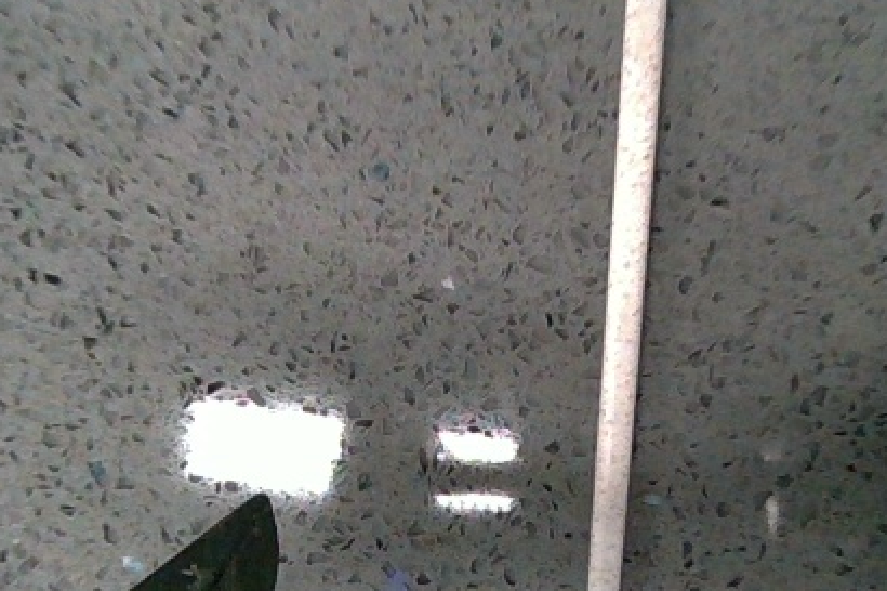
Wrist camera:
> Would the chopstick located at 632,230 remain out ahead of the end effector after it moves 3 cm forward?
yes
